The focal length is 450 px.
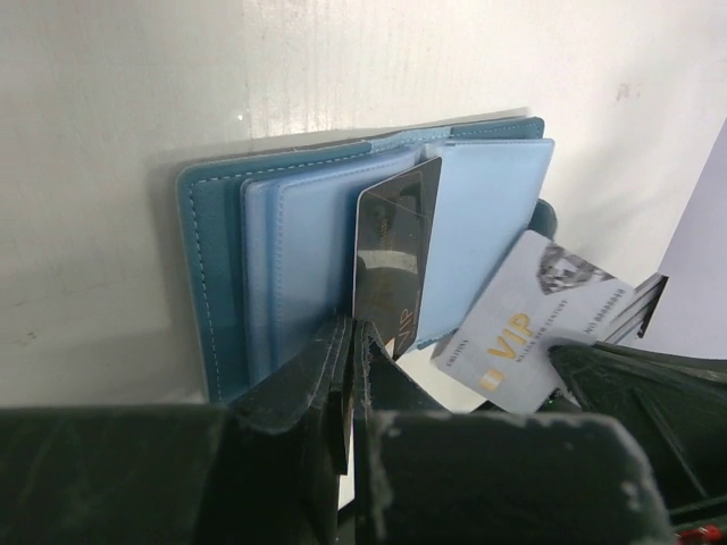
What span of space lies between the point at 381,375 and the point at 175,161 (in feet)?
0.228

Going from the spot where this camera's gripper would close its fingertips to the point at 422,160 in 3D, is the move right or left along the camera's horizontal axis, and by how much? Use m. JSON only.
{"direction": "right", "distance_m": 0.023}

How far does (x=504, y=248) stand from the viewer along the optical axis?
0.204 meters

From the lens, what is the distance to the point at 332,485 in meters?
0.089

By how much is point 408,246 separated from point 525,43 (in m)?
0.097

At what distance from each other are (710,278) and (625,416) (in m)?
0.445

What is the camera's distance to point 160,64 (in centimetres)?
9.5

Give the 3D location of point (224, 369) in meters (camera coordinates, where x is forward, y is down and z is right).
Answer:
(0.134, 0.028, -0.043)

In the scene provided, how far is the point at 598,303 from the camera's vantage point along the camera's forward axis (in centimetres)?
19.5

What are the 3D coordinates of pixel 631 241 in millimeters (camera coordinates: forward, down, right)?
(393, -32, 234)

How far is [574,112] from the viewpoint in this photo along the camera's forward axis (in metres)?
0.226

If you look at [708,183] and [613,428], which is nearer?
[613,428]

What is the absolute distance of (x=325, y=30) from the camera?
0.117m

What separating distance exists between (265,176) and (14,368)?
2.88 inches

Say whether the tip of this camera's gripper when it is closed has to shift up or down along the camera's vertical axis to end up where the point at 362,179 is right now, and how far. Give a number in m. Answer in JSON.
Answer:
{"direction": "up", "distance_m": 0.045}

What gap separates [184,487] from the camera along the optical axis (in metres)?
0.030

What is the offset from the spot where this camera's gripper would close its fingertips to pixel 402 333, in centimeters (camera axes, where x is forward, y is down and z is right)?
(3.0, 0.7, 1.8)

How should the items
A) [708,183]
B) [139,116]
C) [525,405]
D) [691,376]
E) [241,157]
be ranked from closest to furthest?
[139,116] → [241,157] → [691,376] → [525,405] → [708,183]

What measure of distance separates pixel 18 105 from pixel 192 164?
0.035 metres

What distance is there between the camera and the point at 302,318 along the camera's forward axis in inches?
5.45

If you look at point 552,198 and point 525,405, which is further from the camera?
point 552,198

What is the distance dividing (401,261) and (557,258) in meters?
0.084

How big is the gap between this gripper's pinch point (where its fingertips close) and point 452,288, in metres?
0.065

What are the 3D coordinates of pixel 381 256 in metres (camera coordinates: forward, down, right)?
(0.147, -0.007, 0.004)

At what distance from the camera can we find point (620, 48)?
230 mm

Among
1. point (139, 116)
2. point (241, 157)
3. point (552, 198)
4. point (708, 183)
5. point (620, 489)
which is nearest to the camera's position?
point (620, 489)

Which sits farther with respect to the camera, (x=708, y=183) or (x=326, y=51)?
(x=708, y=183)
